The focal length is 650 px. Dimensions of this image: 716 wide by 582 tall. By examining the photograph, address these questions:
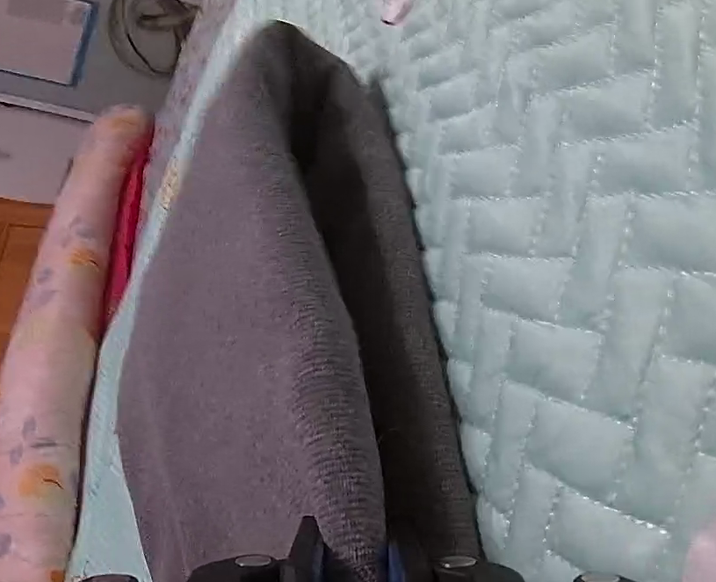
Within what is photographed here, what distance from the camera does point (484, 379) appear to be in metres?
0.181

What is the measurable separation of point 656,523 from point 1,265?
2.103 m

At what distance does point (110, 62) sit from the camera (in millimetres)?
2560

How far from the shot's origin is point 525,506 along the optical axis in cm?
15.3

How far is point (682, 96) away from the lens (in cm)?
13.8

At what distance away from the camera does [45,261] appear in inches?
58.56

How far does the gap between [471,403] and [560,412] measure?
0.126ft

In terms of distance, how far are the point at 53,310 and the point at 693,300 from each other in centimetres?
144.2

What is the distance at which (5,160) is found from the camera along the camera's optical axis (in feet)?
7.878

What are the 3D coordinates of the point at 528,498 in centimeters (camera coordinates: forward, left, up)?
(15.3, -4.2, -5.1)

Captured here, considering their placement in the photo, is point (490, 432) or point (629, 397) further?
point (490, 432)

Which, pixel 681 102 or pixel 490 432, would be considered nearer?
pixel 681 102

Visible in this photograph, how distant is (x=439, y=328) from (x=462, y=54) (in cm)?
10.5

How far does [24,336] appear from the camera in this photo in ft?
4.343

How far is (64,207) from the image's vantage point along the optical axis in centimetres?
160.6

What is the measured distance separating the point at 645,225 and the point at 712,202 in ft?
0.062

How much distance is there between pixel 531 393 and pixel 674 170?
6.6cm

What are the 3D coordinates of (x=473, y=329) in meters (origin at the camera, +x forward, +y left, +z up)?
(0.191, -0.034, -0.011)

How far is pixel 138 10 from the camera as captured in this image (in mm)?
2401

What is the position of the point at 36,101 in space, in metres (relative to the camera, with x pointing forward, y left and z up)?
(2.616, 1.425, 0.886)
